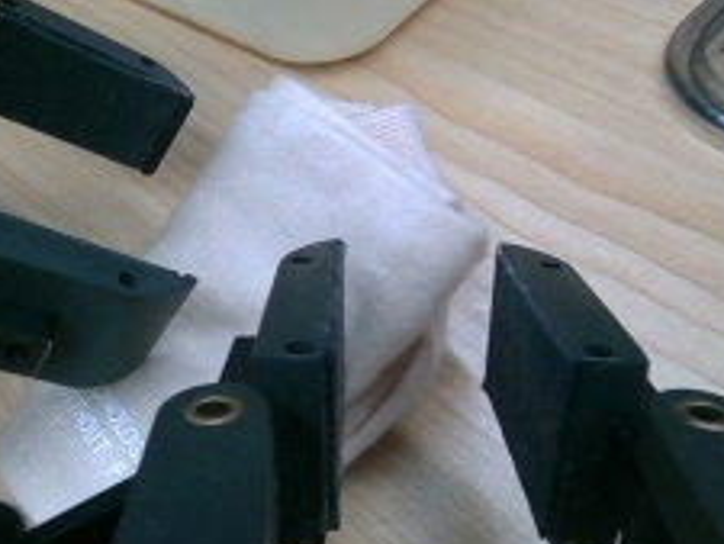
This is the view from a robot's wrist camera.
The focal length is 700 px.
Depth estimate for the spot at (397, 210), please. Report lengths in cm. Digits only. 10.3
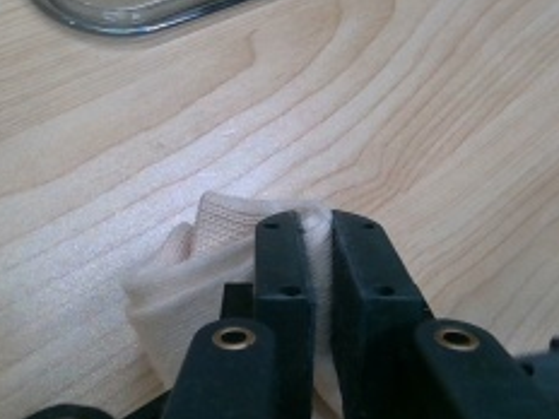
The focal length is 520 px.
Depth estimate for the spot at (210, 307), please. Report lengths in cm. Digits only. 9.2
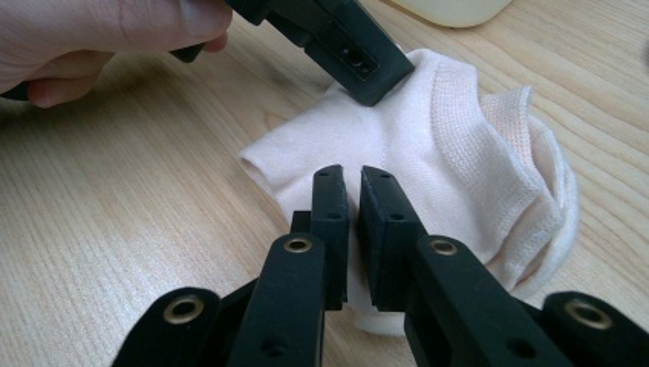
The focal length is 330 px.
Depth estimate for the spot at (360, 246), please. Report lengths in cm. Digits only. 9.0
